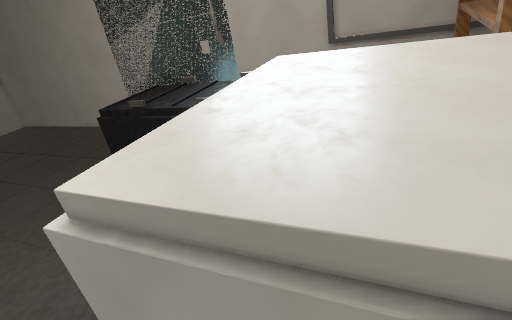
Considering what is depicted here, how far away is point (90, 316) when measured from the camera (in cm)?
150.7

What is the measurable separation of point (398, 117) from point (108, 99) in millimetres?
4527

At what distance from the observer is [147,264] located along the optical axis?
0.280 metres

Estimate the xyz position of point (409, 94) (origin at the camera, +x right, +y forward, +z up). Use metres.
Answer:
(0.205, 0.407, 0.088)

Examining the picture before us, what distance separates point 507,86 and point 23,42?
5643 mm

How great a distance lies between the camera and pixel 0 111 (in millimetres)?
5063

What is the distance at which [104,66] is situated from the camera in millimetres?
3951

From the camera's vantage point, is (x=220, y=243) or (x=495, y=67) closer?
(x=220, y=243)

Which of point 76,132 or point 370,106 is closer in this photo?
point 370,106

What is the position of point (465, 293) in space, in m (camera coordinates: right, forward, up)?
(0.124, 0.180, -0.079)

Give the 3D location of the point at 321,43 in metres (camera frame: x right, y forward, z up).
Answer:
(0.588, 2.734, 1.047)

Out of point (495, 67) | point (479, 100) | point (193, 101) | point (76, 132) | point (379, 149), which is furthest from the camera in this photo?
point (76, 132)

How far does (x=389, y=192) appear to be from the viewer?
0.227 m

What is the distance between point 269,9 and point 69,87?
10.838 ft

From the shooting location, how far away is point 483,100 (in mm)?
348

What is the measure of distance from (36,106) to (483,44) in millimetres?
6022

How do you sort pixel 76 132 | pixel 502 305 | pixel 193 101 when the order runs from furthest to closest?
pixel 76 132 > pixel 193 101 > pixel 502 305

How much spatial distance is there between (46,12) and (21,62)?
3.880ft

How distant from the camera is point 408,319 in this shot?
0.596 ft

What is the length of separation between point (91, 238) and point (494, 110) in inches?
17.21

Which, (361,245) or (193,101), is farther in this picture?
(193,101)

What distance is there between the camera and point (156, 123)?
262.0cm

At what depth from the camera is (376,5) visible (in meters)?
2.429
